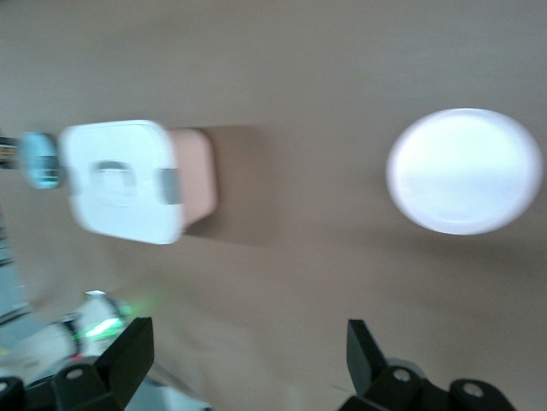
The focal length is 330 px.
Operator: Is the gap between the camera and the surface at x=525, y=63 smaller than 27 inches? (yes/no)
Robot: yes
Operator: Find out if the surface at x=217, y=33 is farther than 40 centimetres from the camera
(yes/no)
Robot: yes
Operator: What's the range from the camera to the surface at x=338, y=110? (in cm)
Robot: about 56.1 centimetres
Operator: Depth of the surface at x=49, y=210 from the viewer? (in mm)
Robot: about 1193 millimetres
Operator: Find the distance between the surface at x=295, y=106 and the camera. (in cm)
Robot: about 59.9 centimetres
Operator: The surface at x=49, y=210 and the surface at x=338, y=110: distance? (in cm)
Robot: about 113.6 centimetres
